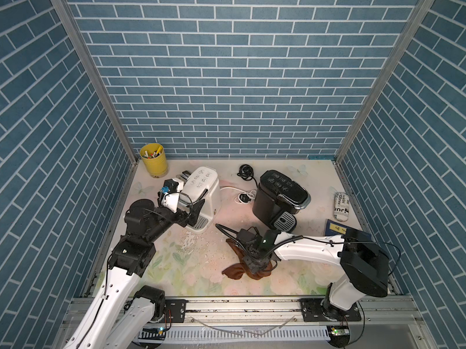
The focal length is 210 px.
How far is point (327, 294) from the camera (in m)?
0.670
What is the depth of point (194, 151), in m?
1.234
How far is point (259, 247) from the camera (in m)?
0.618
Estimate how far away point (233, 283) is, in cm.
81.7
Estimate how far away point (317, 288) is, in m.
0.810
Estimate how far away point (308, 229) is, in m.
0.957
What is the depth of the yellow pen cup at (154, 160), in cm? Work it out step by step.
Opposite edges: (150, 143), (159, 178)
Real span ~ 18.4 cm
Span in pixels = sqrt((159 - 150)**2 + (178 - 143)**2) = 36 px
Depth = focal length * real span / span in pixels = 210 * 18.4 / 36 = 107.3 cm
